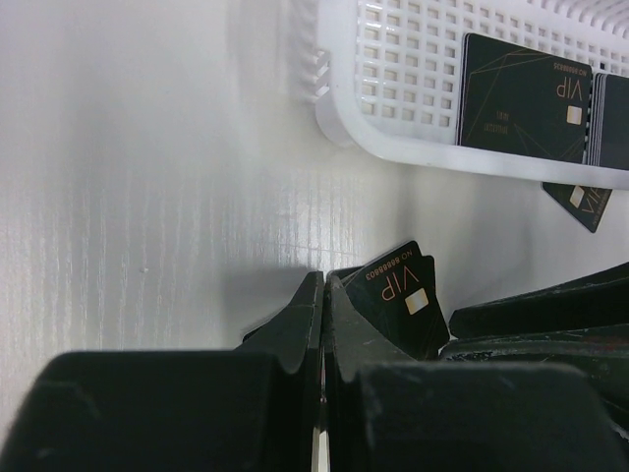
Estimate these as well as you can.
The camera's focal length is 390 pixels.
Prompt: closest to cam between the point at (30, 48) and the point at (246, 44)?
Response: the point at (30, 48)

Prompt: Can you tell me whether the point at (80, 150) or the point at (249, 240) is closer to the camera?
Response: the point at (80, 150)

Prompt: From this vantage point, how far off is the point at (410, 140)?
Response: approx. 4.6in

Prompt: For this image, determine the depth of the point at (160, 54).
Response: approx. 4.9in

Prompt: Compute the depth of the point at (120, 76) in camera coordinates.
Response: approx. 4.8in

